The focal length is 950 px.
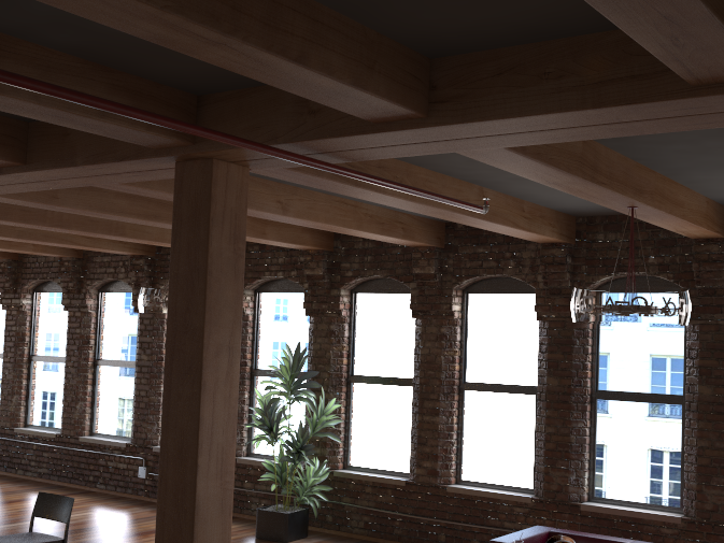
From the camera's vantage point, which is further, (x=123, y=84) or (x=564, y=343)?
(x=564, y=343)

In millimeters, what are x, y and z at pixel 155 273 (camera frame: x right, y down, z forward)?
(-2656, 30, 12470)

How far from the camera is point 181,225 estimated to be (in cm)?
530

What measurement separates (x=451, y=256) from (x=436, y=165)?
3.15 metres

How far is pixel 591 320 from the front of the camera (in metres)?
6.26

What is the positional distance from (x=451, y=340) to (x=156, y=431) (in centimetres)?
456

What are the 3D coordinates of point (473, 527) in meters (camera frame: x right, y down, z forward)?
(1.12, 2.56, 9.43)

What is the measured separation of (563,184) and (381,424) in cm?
526

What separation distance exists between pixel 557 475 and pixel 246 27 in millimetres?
6681

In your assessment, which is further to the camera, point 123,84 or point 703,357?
point 703,357

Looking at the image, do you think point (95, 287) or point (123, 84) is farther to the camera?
point (95, 287)

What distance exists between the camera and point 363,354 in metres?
10.7

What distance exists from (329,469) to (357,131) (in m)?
6.79

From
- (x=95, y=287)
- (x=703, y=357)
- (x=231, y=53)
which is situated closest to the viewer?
(x=231, y=53)

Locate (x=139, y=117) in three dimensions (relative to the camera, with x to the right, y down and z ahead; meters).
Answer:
(-0.93, -0.64, 4.04)

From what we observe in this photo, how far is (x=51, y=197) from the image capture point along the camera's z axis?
784 centimetres

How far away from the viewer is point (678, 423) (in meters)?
8.46

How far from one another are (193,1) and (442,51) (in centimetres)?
135

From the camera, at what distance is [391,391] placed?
10.4 meters

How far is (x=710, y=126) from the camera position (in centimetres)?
395

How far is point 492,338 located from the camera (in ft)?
31.9

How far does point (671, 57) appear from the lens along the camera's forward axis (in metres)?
3.19

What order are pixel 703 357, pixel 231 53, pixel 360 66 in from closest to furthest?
pixel 231 53 → pixel 360 66 → pixel 703 357
